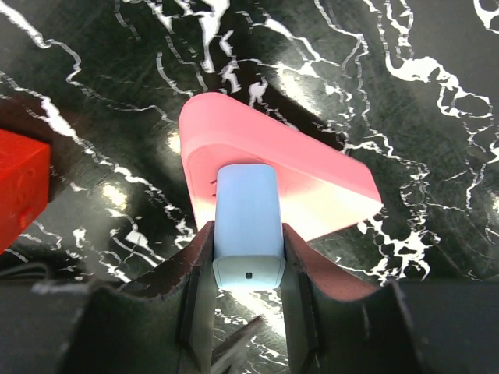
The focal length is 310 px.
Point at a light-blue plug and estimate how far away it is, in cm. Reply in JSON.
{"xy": [248, 210], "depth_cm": 12.4}
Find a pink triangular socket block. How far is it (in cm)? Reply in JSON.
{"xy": [312, 175], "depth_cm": 15.5}
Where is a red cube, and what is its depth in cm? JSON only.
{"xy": [19, 187], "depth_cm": 19.0}
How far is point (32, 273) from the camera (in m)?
0.267
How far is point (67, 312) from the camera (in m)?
0.034
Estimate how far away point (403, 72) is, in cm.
19.5
